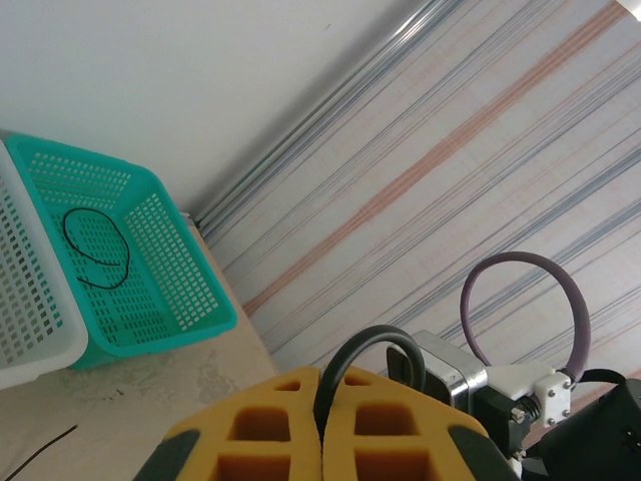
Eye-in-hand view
- I need to know: is the spot at pixel column 562, row 199 over 30cm from the camera? True or false?
- True
- I need to know: is the spot at pixel column 304, row 345 over 54cm from the camera? True or false?
- True
- I need to know: is the spot at pixel column 160, row 95 over 30cm from the camera? True or false?
- True
- I need to know: is the spot at pixel column 155, row 444 over 30cm from the camera? True or false?
- True
